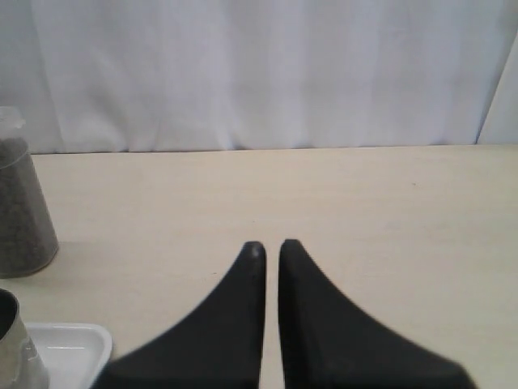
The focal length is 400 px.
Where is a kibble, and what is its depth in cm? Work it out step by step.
Location: (27, 235)
Edges: (29, 153), (29, 274)
Size in the image = 274 − 153 = 121 px
Actual size ≈ 13.5 cm
Depth = focal length × actual size / size in the image = 400 × 13.5 / 121 = 44.6 cm
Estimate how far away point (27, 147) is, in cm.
41.5
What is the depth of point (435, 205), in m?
0.54
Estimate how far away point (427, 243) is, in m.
0.47
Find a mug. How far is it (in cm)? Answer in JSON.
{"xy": [22, 369], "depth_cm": 29.0}
